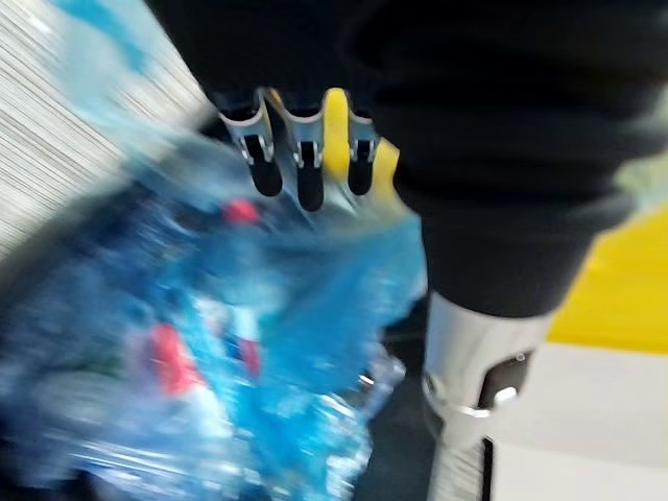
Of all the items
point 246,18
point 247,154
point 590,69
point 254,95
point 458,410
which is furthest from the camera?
point 247,154

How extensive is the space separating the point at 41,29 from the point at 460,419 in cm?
67.4

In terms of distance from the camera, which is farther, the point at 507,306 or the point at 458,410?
the point at 458,410

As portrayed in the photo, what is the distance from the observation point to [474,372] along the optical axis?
0.281 feet

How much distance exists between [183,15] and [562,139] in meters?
0.08

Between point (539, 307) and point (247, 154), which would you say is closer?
point (539, 307)

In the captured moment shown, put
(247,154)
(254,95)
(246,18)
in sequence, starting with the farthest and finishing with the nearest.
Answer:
(247,154)
(254,95)
(246,18)

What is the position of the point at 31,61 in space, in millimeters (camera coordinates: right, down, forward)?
(-422, -269, 417)

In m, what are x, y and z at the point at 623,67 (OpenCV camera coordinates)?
(0.036, -0.025, 0.040)

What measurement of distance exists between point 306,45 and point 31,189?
0.52m

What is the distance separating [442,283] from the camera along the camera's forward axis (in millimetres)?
74

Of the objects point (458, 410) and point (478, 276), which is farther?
point (458, 410)

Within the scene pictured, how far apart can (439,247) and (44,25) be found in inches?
25.89

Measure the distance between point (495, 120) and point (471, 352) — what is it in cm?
5.7

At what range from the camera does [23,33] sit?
41.2 centimetres

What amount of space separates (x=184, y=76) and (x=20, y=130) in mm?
272

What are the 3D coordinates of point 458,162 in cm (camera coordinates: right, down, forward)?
(1.9, -1.7, 5.3)

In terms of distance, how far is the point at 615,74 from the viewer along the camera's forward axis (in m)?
0.04

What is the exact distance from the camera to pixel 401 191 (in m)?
0.07

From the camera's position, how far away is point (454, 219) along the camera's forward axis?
0.06 metres

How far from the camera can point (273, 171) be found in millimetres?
166

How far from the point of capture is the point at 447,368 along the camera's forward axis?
9.0 cm

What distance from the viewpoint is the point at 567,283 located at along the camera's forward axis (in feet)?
0.21
